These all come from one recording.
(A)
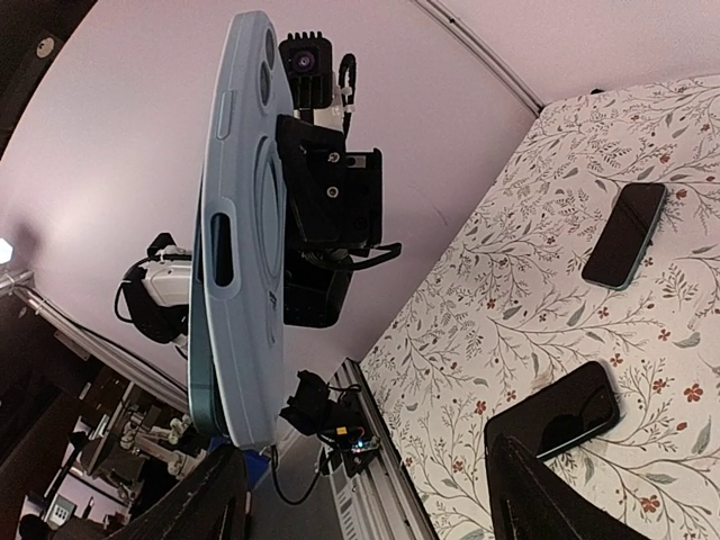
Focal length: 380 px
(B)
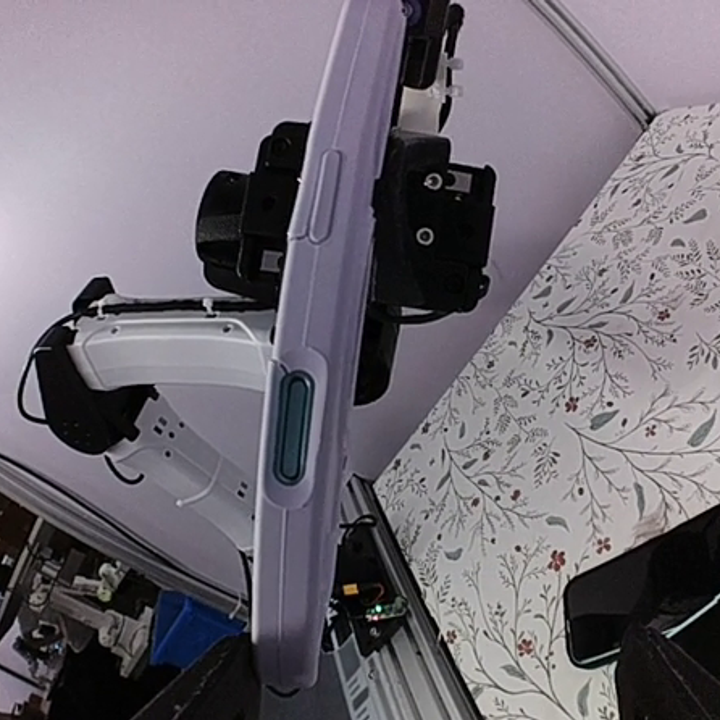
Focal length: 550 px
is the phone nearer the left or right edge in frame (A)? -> Right
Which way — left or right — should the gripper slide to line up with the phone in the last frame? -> Right
